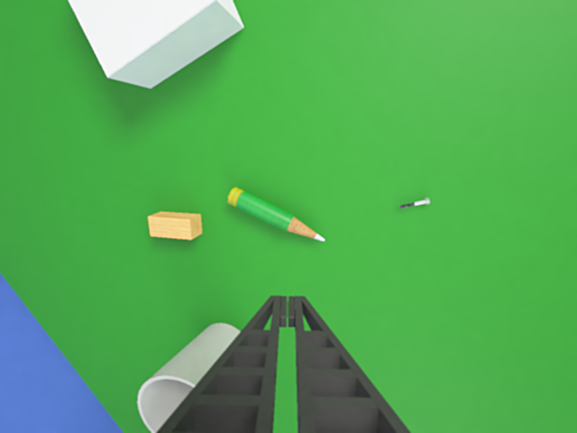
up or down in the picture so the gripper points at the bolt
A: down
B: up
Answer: B
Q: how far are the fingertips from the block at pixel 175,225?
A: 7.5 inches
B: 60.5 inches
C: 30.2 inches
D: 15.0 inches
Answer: A
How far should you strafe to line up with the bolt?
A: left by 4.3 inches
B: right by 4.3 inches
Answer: B
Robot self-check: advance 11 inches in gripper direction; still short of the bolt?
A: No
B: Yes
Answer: A
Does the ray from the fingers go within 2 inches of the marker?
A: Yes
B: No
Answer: A
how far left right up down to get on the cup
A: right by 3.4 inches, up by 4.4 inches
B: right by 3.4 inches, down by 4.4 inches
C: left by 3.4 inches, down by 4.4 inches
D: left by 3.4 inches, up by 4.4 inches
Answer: C
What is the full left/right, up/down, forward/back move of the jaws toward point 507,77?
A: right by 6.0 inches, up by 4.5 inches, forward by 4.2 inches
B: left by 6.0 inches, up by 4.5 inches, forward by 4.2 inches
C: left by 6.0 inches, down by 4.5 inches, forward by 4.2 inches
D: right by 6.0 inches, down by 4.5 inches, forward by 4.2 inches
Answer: A
